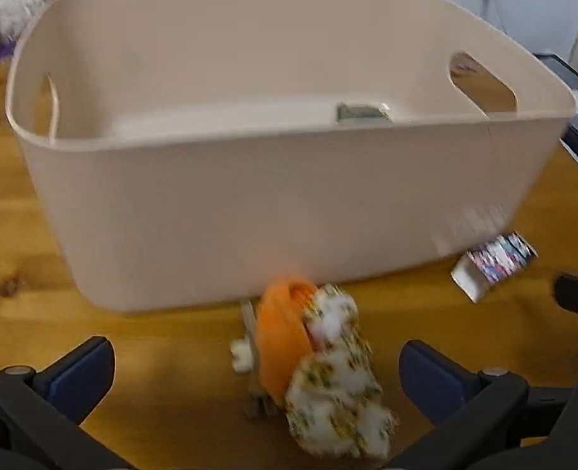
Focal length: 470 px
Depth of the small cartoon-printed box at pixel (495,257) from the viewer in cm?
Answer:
~26.2 centimeters
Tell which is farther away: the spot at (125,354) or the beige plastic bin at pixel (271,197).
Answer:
the spot at (125,354)
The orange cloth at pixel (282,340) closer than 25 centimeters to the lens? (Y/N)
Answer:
Y
